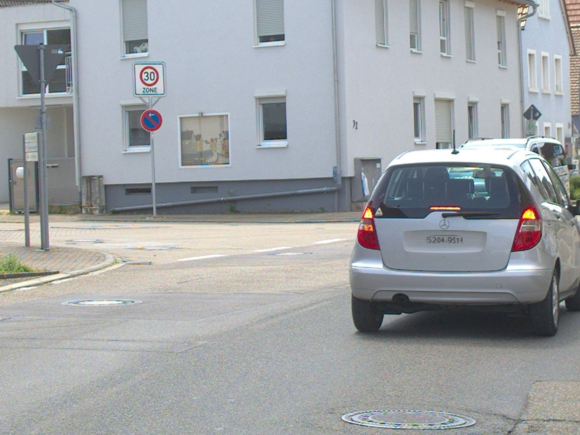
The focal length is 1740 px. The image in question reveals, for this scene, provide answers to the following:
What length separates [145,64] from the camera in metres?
47.9

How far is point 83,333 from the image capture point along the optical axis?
15.2 m

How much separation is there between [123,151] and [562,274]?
34930 mm

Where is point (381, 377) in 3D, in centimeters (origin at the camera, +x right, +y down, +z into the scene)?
(64, 112, 1233)

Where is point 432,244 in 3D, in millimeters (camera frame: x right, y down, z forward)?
(1180, 217, 14410)

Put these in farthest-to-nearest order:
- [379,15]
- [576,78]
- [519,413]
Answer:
[576,78] > [379,15] > [519,413]

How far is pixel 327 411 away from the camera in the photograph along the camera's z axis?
35.1 feet

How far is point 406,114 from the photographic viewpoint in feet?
155

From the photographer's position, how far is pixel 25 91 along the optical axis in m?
57.6

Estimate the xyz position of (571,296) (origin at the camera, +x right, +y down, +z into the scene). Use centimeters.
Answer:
(242, 68, 1505)

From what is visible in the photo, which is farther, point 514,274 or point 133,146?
point 133,146

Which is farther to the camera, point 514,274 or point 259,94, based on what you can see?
point 259,94

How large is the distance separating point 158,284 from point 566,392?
982 cm

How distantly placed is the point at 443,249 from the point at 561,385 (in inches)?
102

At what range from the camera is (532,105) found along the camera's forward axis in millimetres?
58192

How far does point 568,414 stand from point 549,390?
0.98m

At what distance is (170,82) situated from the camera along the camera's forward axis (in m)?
45.6

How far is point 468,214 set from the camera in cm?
1428

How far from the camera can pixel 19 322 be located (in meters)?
16.1

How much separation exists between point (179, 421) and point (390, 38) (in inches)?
1451

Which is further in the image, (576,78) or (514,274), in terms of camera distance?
(576,78)

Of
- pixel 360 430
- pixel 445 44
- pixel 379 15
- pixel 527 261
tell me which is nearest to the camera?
pixel 360 430

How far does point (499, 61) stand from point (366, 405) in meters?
45.0
